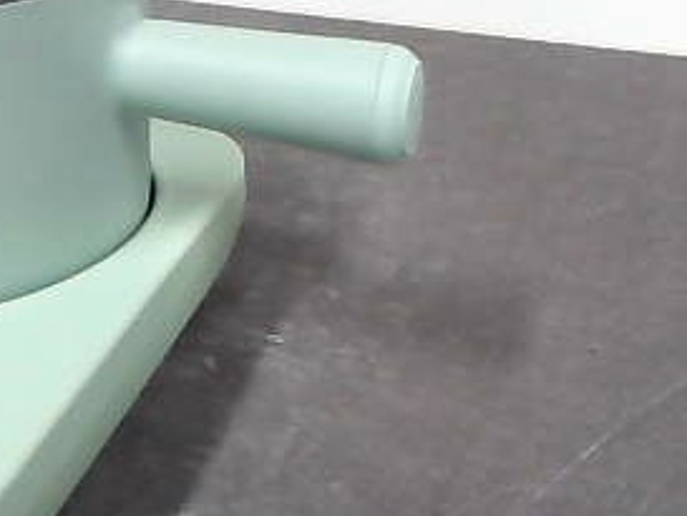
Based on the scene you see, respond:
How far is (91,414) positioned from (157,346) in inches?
1.93

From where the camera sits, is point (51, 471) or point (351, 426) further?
point (351, 426)

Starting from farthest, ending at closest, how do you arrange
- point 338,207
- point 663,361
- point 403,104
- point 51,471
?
point 338,207 > point 663,361 > point 403,104 > point 51,471

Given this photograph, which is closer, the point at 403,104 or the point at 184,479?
the point at 403,104

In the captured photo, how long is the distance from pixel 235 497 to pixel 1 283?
3.48 inches

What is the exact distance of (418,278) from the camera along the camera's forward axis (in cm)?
44.2

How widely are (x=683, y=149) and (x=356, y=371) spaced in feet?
0.88

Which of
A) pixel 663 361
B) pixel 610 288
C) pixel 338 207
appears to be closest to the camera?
pixel 663 361

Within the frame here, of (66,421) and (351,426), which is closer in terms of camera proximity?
(66,421)

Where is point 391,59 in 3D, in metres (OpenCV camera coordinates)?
(0.013, -0.052, 0.297)

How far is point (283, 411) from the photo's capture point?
362mm

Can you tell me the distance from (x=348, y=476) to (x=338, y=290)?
11.0cm

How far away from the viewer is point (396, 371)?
0.38m

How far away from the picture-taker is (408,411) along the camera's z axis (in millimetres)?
365

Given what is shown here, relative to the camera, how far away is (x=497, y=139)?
1.875ft

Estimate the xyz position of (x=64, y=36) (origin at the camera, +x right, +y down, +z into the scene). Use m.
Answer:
(-0.070, -0.056, 0.291)

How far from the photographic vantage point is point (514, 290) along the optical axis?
437 mm

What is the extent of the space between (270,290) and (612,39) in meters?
0.38

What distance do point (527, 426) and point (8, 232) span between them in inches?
6.68

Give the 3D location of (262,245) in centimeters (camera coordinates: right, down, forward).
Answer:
(-3.2, -0.5, 45.9)

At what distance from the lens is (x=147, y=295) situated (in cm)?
31.7

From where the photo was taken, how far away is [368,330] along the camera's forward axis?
40.6 cm

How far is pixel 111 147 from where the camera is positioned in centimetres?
32.0
